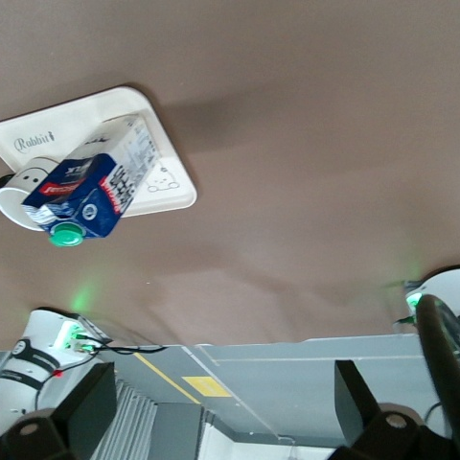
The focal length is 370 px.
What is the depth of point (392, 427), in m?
0.10
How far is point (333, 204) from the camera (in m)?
0.59
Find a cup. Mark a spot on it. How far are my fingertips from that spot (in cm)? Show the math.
Where the fingertips would meet: pixel (225, 366), depth: about 16.4 cm
Cup: pixel (10, 191), depth: about 58.1 cm
Ahead = object depth - fingertip depth = 58.1 - 16.4 = 41.7 cm
Right of the fingertips: about -36.7 cm
Down from the fingertips: about -12.4 cm
Straight-line distance = sqrt(ahead^2 + right^2 + down^2) = sqrt(41.7^2 + (-36.7)^2 + (-12.4)^2) = 56.9 cm
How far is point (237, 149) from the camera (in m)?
0.55
